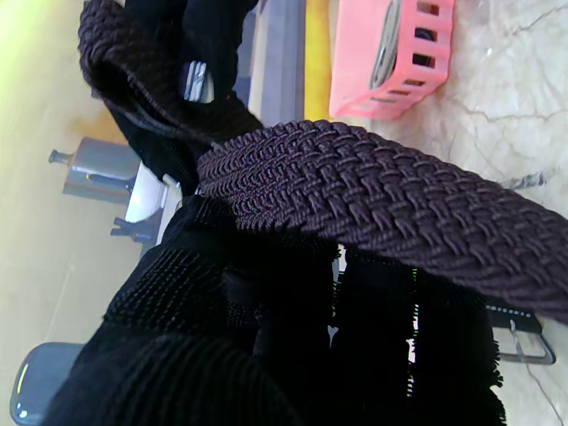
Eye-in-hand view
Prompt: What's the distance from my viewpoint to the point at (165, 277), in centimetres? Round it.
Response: 7cm

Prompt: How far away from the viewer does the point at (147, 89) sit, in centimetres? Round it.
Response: 12cm

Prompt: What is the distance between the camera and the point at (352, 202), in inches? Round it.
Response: 3in

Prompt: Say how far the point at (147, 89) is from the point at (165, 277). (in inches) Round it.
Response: 3in

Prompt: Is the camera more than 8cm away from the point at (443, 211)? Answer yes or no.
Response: no

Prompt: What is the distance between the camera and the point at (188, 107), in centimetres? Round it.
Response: 13cm

